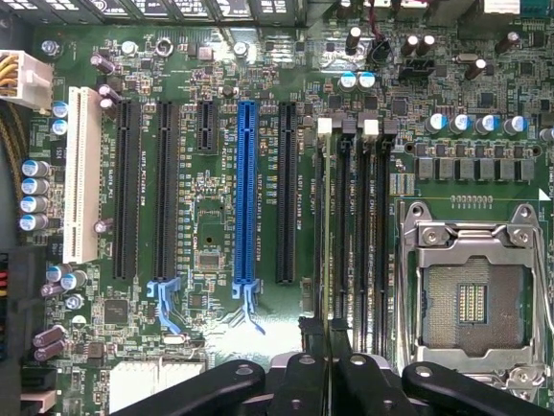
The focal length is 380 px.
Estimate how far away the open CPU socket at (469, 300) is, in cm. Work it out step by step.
True size ≈ 7.9 cm
Edge pixels: (395, 299), (550, 302)
Size in pixels = sqrt((550 - 395)^2 + (302 - 299)^2) = 155 px
Depth = focal length * true size / size in pixels = 380 * 7.9 / 155 = 19.4 cm
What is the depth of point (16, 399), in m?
0.17
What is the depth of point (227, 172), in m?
0.20
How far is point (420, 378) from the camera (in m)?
0.09
